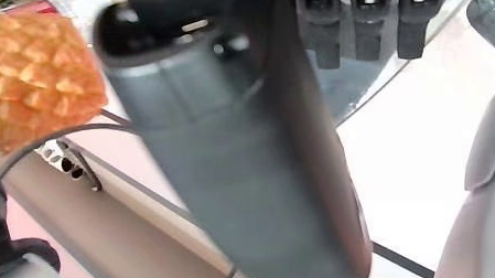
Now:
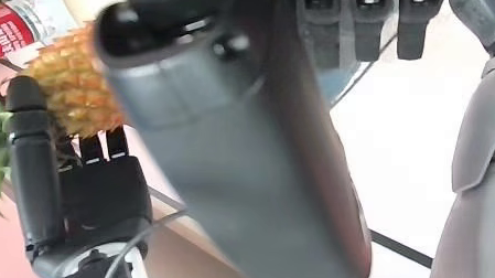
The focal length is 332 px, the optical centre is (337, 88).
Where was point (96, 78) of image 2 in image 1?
hidden
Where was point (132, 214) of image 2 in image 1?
hidden
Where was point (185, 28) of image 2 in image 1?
on the gripper
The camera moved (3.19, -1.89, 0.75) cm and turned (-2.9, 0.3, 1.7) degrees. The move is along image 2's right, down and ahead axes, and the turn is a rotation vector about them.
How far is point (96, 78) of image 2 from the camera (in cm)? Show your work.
Same point in image 1: hidden, so can't triangulate
Estimated depth ≈ 22.4 cm
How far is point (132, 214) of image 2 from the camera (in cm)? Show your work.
Same point in image 1: hidden, so can't triangulate
Estimated depth ≈ 23.7 cm
